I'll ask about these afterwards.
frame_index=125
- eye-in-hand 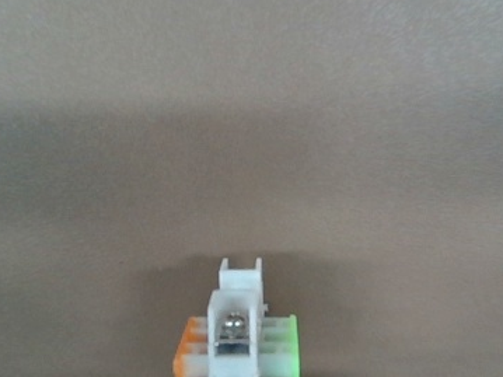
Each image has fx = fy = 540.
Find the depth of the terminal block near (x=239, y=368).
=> 12.9 cm.
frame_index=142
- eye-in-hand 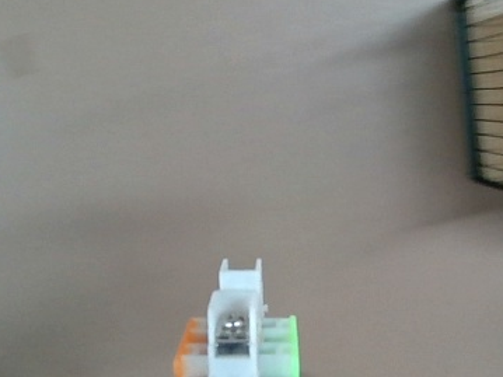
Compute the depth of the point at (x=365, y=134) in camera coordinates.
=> 46.7 cm.
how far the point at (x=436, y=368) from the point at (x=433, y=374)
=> 0.8 cm.
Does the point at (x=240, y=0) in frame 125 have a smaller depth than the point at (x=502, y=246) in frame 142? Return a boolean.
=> True
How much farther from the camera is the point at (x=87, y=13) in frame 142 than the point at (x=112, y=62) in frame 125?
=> 29.5 cm.
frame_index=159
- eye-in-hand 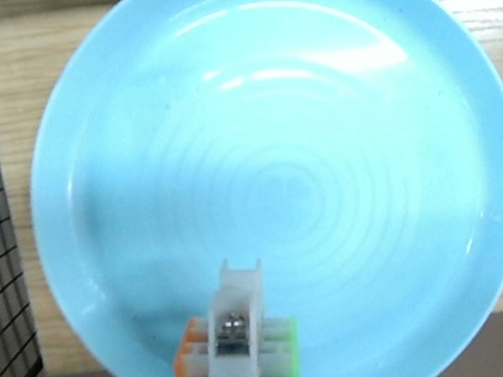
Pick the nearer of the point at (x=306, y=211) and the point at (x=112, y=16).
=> The point at (x=112, y=16).
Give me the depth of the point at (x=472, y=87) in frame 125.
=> 14.9 cm.
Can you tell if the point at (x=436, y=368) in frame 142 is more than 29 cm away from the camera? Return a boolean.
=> True
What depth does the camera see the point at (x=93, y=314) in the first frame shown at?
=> 16.5 cm.
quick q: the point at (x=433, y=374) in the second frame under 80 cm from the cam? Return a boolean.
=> True
